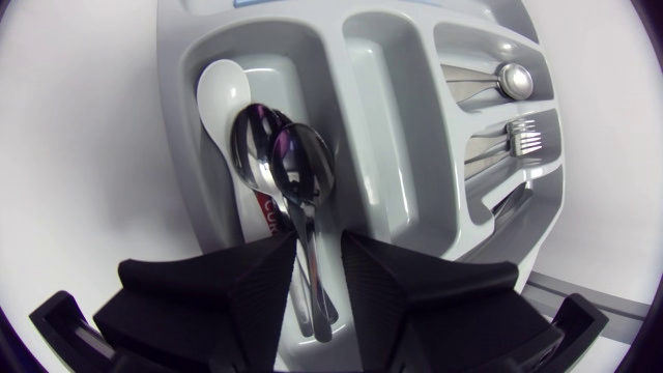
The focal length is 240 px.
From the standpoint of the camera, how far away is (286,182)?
97 millimetres

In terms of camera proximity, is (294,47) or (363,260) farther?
(294,47)

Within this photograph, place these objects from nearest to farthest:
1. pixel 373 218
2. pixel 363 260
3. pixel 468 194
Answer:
pixel 363 260 < pixel 373 218 < pixel 468 194

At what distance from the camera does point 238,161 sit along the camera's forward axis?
0.313ft

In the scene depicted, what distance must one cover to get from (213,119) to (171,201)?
0.048 metres

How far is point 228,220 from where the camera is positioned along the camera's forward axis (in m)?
0.097

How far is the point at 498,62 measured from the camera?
182 millimetres

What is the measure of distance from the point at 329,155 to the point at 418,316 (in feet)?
0.248

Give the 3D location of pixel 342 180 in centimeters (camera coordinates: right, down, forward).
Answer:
(0.9, 0.3, 10.3)

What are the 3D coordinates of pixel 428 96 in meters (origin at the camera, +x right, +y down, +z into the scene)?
(0.052, -0.038, 0.103)

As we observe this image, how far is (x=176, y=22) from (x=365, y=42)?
0.096 m

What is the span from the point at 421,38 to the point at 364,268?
10.6 centimetres

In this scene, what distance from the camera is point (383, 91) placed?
0.123 metres

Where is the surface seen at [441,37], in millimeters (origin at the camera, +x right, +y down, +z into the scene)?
(79, -90, 121)

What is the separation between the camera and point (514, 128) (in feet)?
0.627

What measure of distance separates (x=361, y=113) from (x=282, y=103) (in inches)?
1.74

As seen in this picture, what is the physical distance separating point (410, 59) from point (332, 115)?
0.054 m

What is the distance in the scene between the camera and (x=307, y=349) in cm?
12.1

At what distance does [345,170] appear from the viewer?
9.8 cm

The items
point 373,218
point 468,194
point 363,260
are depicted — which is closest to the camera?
point 363,260

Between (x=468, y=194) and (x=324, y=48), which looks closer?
(x=324, y=48)

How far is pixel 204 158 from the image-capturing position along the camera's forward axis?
0.284ft

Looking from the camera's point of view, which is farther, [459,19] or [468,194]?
[468,194]
